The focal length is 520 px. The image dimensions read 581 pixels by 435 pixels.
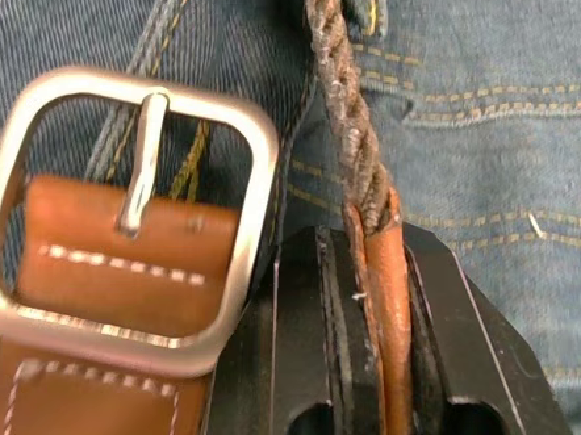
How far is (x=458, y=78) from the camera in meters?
0.120

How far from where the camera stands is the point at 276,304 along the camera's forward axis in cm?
6.5

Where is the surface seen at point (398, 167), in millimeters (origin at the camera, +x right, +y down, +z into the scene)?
(24, -11, 114)

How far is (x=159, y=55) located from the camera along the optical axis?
0.319 feet

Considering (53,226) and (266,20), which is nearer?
(53,226)

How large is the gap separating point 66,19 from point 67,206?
45 millimetres

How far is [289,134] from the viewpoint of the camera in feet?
0.336

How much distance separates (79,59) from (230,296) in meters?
0.057

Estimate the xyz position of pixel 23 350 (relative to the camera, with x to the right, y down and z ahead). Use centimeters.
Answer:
(-4.0, 2.0, 8.1)

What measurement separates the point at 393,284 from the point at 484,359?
0.014 metres

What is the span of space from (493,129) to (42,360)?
0.102 m

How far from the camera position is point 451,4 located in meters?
0.125

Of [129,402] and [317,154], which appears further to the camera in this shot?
[317,154]

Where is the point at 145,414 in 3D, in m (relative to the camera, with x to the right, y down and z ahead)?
(-0.022, 0.030, 0.081)

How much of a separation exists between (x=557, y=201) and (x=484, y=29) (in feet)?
0.153

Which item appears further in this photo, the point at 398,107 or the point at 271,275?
the point at 398,107

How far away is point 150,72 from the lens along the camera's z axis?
0.317ft

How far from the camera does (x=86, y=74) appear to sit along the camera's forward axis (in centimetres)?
8.3

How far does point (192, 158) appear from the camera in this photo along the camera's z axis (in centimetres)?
9.5

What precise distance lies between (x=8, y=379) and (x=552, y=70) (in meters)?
0.132

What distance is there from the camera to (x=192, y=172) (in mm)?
96
